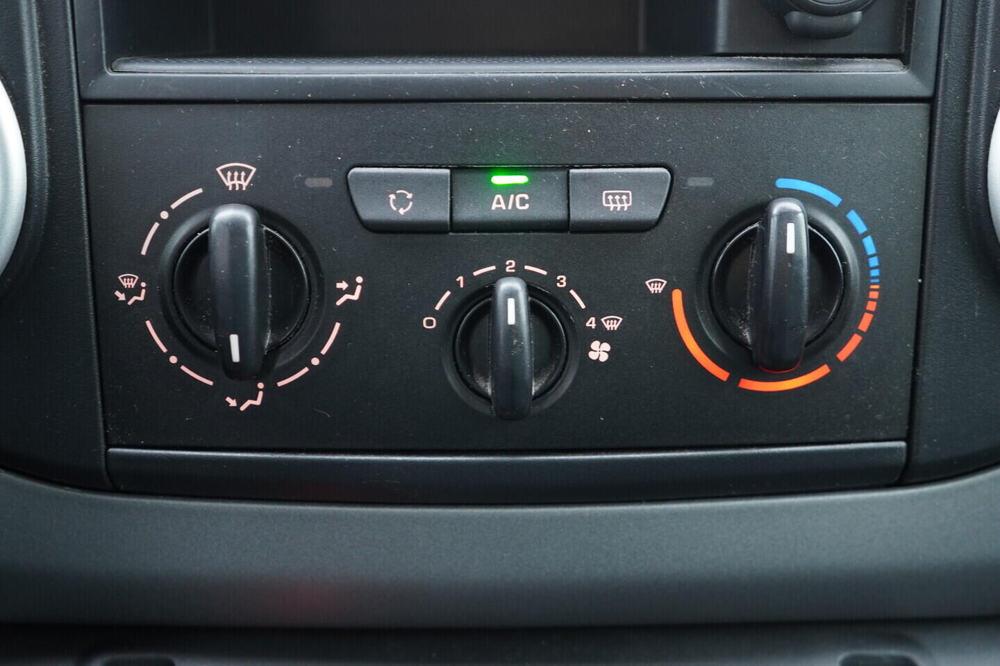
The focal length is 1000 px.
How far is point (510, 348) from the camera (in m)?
0.237
